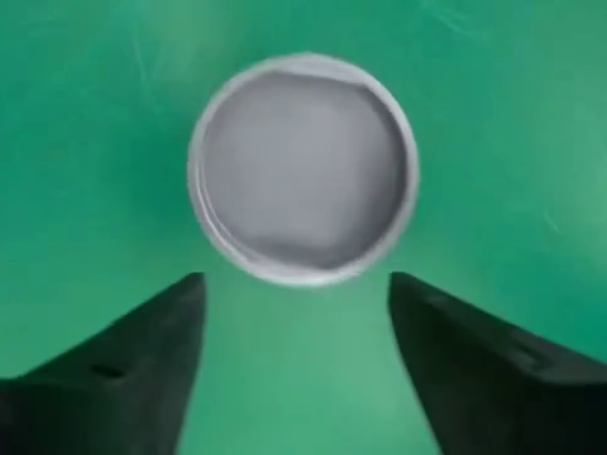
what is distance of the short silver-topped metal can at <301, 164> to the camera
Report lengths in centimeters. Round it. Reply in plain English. The z-distance from the camera to the short silver-topped metal can at <301, 164> is 12 centimeters.
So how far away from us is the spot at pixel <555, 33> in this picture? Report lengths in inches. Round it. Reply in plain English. Measured from the camera, the spot at pixel <555, 33> is 6 inches away.
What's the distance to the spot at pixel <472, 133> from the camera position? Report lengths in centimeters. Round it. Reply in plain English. The spot at pixel <472, 133> lies at roughly 15 centimeters from the camera.
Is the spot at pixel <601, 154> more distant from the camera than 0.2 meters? nope
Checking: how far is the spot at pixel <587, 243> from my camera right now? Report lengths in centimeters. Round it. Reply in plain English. The spot at pixel <587, 243> has a depth from the camera of 17 centimeters.
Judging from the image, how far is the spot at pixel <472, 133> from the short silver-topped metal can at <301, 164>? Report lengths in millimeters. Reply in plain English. Taking depth into account, the spot at pixel <472, 133> and the short silver-topped metal can at <301, 164> are 68 millimeters apart.
